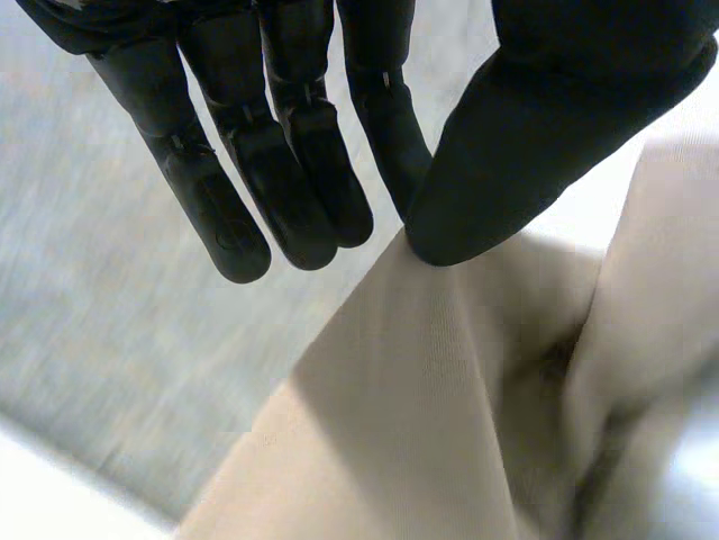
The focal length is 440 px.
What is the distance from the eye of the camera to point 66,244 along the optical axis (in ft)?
1.439

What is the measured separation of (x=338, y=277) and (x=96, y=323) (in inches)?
10.24

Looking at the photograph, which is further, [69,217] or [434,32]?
[434,32]

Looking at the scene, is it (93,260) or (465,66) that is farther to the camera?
(465,66)

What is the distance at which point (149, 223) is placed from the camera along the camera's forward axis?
0.461 metres

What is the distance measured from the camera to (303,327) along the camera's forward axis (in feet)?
1.676

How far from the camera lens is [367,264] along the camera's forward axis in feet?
1.746

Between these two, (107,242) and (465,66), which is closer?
(107,242)

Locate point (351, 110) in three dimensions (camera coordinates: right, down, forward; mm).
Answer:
(-11, -193, 521)

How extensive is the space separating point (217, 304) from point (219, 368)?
7.1 cm

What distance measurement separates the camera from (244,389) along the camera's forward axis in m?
0.494

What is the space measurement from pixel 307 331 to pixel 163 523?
0.837ft

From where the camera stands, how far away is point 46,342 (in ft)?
1.430

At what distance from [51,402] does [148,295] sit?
140 mm

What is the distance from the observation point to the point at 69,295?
0.441 meters

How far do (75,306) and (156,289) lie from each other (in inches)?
3.05

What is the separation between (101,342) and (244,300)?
14.9cm

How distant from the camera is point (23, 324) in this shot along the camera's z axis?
429 millimetres

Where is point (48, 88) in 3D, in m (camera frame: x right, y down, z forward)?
(-0.307, -0.183, 0.430)

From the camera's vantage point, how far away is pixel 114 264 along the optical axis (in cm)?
45.2

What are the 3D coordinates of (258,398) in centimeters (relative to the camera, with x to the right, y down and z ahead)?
(-11.5, 14.1, 49.8)
